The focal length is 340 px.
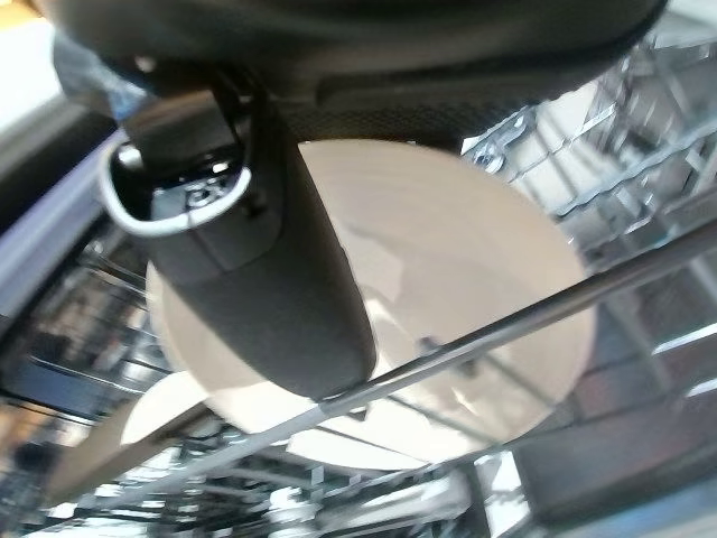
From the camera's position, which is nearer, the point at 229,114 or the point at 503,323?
the point at 229,114

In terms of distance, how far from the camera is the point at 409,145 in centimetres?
9.0

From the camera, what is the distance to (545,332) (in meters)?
0.132

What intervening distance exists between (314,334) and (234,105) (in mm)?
45

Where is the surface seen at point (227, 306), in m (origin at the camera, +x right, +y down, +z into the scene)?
(-0.024, 0.005, 0.063)

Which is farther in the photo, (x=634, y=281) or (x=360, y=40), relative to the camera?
(x=634, y=281)

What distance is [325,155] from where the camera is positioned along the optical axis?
0.324 feet

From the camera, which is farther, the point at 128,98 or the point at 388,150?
the point at 388,150

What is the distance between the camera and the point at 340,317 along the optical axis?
0.076 metres

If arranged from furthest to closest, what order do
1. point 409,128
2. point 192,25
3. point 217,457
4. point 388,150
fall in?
point 217,457, point 388,150, point 409,128, point 192,25

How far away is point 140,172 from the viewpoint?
55 millimetres

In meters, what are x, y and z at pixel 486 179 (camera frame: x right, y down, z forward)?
(0.039, -0.030, 0.102)

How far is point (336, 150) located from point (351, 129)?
0.081 ft

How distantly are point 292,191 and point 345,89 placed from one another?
1.9 cm

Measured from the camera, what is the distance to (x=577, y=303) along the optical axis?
0.086m

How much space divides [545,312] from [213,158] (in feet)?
0.275

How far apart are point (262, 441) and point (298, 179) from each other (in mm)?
92

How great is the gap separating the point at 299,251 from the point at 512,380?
0.129 m

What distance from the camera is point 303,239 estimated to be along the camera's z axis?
0.063 meters

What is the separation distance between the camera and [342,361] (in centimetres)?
8.3

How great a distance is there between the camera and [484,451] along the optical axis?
0.597 feet

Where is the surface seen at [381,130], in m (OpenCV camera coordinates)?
(0.005, -0.032, 0.073)

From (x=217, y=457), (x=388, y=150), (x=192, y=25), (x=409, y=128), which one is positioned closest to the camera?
(x=192, y=25)
